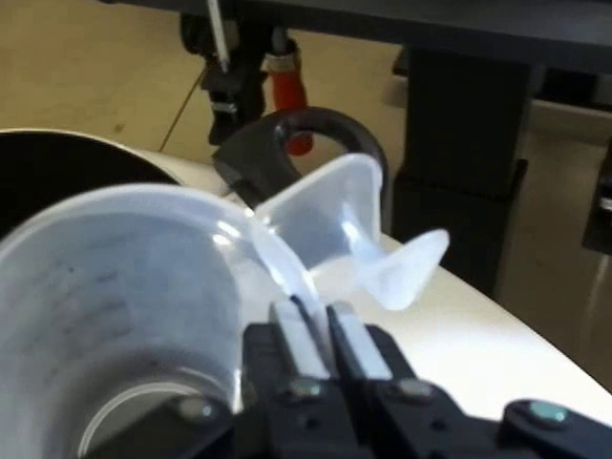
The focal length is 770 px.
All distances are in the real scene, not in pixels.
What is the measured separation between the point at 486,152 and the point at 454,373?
0.683 feet

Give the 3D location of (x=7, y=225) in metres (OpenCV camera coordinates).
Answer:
(-0.156, -0.003, 0.386)

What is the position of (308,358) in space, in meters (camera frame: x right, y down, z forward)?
(0.000, 0.024, 0.144)

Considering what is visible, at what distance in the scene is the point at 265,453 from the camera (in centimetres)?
11.9

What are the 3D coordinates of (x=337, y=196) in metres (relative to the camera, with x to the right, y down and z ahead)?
(0.008, -0.008, 0.204)

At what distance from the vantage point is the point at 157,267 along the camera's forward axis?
0.195 m

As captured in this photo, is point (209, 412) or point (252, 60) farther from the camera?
point (252, 60)

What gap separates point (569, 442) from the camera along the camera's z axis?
12.3 cm

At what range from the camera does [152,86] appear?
68.17 inches

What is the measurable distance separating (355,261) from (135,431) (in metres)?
0.108

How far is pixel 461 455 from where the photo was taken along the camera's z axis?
10.9 cm

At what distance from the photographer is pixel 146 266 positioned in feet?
0.638

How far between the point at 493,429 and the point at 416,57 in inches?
15.59

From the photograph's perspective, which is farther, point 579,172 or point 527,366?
point 579,172

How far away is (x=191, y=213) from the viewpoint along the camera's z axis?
0.185 metres

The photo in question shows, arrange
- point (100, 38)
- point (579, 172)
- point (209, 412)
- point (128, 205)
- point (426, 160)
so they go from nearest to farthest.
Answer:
point (209, 412) → point (128, 205) → point (426, 160) → point (579, 172) → point (100, 38)

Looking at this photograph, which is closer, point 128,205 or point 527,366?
point 128,205

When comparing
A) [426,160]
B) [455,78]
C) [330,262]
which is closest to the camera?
[330,262]

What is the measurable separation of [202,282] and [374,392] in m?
0.070

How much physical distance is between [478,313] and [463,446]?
0.935 feet

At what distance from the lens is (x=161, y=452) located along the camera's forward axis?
0.105m

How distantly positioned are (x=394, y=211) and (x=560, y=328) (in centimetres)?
79.8

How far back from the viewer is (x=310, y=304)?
169 millimetres
